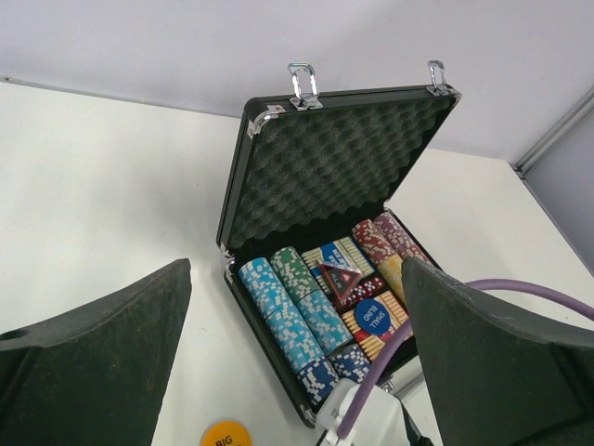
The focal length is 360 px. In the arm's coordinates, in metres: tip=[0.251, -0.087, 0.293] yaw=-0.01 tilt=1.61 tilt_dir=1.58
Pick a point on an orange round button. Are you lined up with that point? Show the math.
Orange round button: pixel (227, 432)
Going straight down, the gripper lands at: (213, 428)
Error right in the picture: about 0.015 m
Error up in the picture: about -0.003 m
Picture right, in the arm's axes = (cos(yaw), sin(yaw)) = (cos(-0.01), sin(-0.01)) = (1.000, -0.010)
Picture up, in the arm's axes = (-sin(yaw), cos(yaw)) = (0.010, 1.000)
Move = error right * picture right + error up * picture up = 0.015 * (1.000, -0.010) + (-0.003) * (0.010, 1.000) = (0.015, -0.003) m
Goal = tip + move = (0.251, -0.087) + (0.015, -0.003) = (0.266, -0.090) m
Distance to move = sqrt(0.015^2 + (-0.003)^2) = 0.015 m
Lined up (within 0.02 m)? 0.015 < 0.02, so yes
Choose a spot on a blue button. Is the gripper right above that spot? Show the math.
Blue button: pixel (372, 316)
Going straight down, the gripper lands at: (213, 428)
Error right in the picture: about 0.175 m
Error up in the picture: about 0.131 m
Picture right, in the arm's axes = (cos(yaw), sin(yaw)) = (cos(-0.01), sin(-0.01)) = (1.000, -0.010)
Picture up, in the arm's axes = (-sin(yaw), cos(yaw)) = (0.010, 1.000)
Move = error right * picture right + error up * picture up = 0.175 * (1.000, -0.010) + 0.131 * (0.010, 1.000) = (0.176, 0.129) m
Goal = tip + move = (0.251, -0.087) + (0.176, 0.129) = (0.427, 0.042) m
Distance to move = sqrt(0.176^2 + 0.129^2) = 0.218 m
Lined up (within 0.02 m)? 0.218 >= 0.02, so no
